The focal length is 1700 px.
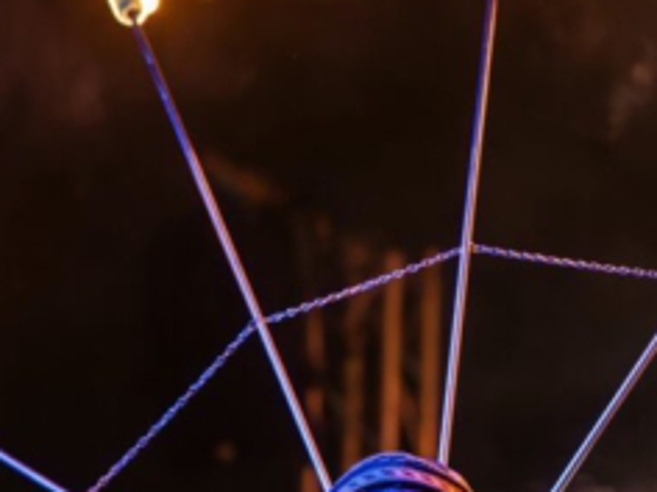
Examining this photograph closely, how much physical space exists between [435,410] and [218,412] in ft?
3.19

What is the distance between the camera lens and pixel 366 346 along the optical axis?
22.3ft

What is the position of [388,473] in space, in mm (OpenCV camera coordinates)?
(108, 413, 3063)

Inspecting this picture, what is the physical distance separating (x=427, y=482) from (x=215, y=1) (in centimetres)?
410

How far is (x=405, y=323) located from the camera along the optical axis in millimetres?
7049

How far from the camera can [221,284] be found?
728cm

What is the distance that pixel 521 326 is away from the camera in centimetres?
781

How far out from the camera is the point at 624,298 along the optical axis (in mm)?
7815

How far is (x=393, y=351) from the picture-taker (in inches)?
261

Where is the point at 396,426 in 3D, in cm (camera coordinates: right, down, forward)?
(27, 71, 663)

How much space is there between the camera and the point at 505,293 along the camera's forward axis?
7.79 metres

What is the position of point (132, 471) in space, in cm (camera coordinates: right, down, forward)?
(-89, 103, 776)

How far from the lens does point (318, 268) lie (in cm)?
684

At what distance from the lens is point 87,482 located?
7.79 meters

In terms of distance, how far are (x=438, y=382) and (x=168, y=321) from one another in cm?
125
